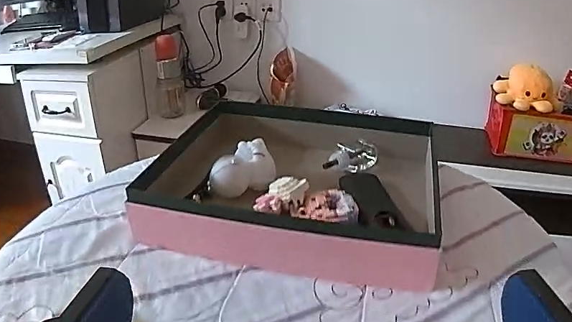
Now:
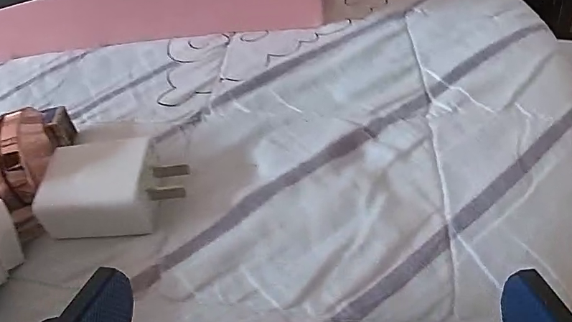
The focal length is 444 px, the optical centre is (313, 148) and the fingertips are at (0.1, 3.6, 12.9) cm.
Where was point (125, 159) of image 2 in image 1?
out of view
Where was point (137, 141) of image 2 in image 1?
out of view
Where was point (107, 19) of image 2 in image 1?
[258, 248]
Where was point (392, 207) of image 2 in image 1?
out of view
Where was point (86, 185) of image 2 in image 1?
out of view
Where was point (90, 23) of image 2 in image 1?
[242, 247]
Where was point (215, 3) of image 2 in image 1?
[353, 263]
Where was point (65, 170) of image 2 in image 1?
out of view
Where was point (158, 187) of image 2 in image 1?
out of view
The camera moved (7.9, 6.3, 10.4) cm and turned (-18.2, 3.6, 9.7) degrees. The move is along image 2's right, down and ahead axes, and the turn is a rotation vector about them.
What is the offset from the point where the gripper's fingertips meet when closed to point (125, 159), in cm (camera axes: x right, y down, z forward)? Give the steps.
Same point in image 1: out of view, so can't triangulate
Depth ≈ 16.7 cm
Right of the camera ≈ -7.5 cm
Down from the camera ≈ 0.5 cm
Offset = (right, down, depth) - fingertips = (-7.5, 0.5, 16.7) - (0.1, 3.6, 12.9) = (-7.6, -3.1, 3.8) cm
Would the fingertips close on that exact spot? no
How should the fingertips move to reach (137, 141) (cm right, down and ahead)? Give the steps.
Same point in image 1: out of view, so can't triangulate
Depth ≈ 17.5 cm
Right of the camera ≈ -7.4 cm
Down from the camera ≈ -0.3 cm
Offset = (right, down, depth) - fingertips = (-7.4, -0.3, 17.5) - (0.1, 3.6, 12.9) = (-7.5, -3.9, 4.6) cm
Would the fingertips close on that exact spot? no
